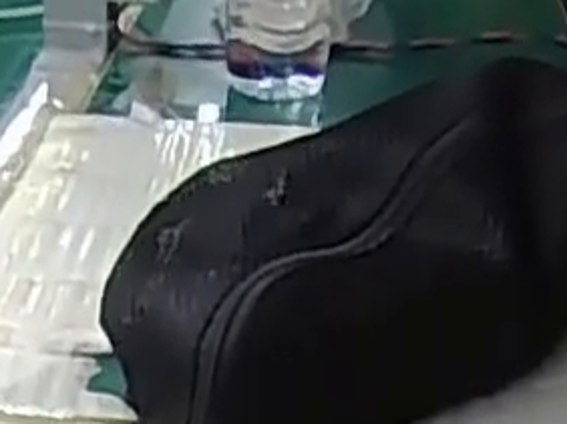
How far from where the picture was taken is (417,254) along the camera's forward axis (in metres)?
0.487

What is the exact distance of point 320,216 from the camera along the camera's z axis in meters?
0.499

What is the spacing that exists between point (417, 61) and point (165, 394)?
43.6 cm

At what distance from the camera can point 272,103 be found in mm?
772

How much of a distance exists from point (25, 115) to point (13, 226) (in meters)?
0.139

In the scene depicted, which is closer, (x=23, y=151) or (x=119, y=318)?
(x=119, y=318)

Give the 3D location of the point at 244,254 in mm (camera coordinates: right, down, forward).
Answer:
(-14, 15, 482)

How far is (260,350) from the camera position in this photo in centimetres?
45.2

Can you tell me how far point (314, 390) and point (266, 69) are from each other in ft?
1.083

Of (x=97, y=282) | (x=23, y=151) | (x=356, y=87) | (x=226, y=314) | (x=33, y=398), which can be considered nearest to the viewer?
(x=226, y=314)

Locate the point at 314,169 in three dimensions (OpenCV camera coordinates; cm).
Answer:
(1.2, -1.6, 51.9)

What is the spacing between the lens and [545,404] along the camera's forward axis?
502mm

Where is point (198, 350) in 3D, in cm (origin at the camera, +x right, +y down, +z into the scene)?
(-2.8, 4.5, 44.1)

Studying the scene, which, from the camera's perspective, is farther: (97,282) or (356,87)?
(356,87)

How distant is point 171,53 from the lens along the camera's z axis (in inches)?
32.24

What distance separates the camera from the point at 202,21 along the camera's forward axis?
0.880 m

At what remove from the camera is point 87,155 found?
686mm

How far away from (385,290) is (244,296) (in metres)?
0.056

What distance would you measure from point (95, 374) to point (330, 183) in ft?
0.372

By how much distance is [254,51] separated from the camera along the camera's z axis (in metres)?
0.754

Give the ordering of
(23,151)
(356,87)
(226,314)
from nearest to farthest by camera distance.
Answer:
(226,314) → (23,151) → (356,87)

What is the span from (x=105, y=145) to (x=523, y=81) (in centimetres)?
23.9

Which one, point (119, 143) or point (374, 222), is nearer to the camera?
point (374, 222)
